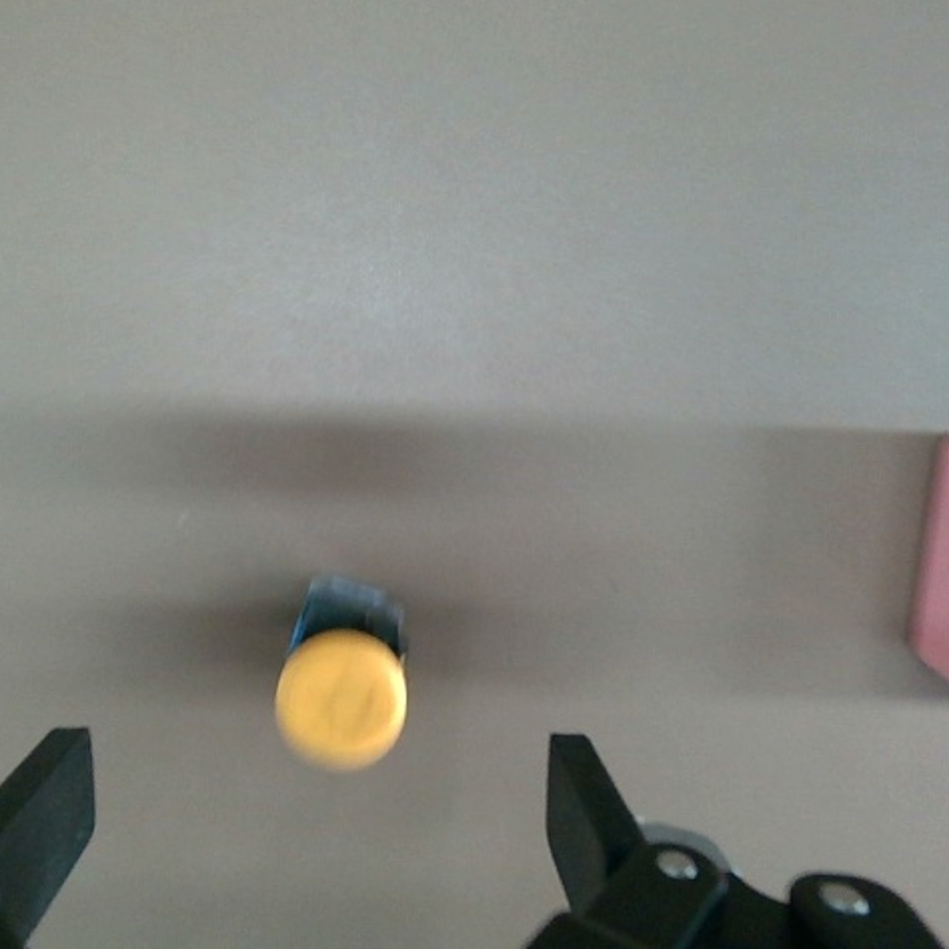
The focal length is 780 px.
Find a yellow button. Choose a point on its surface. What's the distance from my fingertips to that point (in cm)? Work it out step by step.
Where the fingertips would meet: pixel (328, 753), depth: about 16.4 cm
Yellow button: pixel (339, 701), depth: about 22.7 cm
Ahead = object depth - fingertip depth = 22.7 - 16.4 = 6.3 cm
Right of the fingertips: about -0.1 cm
Down from the fingertips: about 0.8 cm
Straight-line distance = sqrt(ahead^2 + right^2 + down^2) = sqrt(6.3^2 + (-0.1)^2 + 0.8^2) = 6.4 cm
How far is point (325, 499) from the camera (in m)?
0.297
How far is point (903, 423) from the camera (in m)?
0.301
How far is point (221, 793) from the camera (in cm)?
31.2
